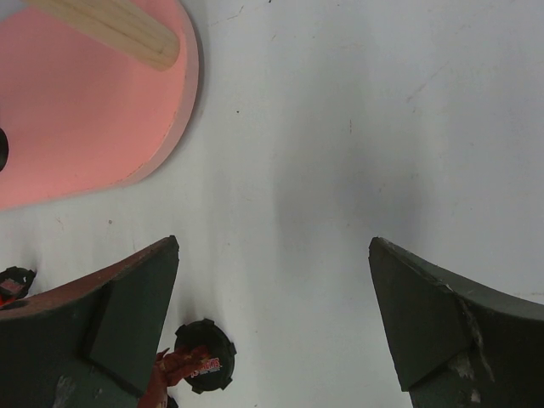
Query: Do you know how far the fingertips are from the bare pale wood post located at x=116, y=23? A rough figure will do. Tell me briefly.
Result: I estimate 159 millimetres.
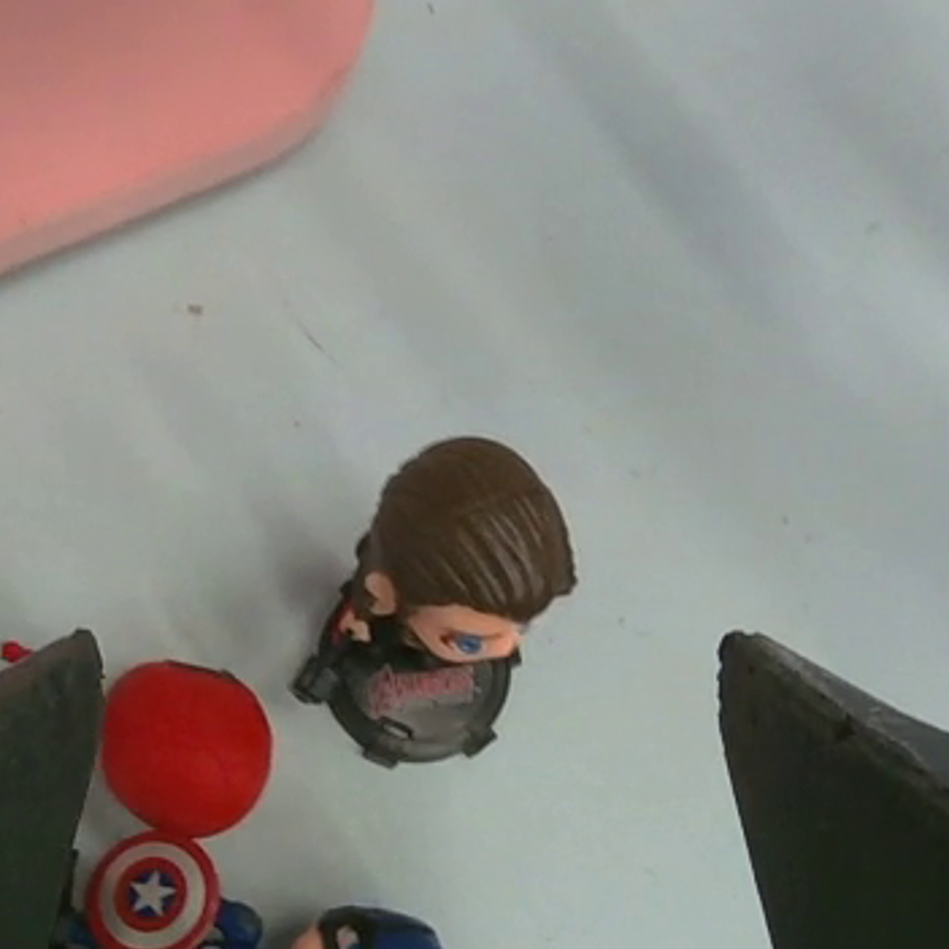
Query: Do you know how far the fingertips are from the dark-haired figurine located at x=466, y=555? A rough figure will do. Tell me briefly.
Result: I estimate 64 millimetres.
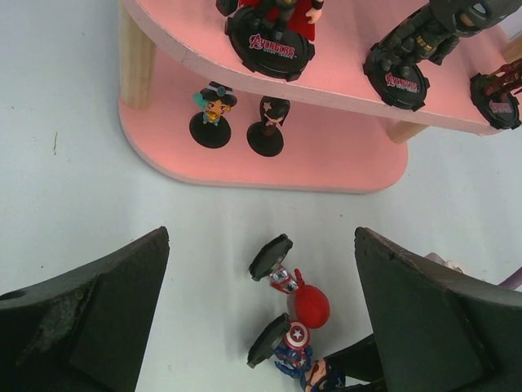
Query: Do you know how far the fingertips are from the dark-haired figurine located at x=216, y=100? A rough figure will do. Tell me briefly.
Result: I estimate 207 millimetres.
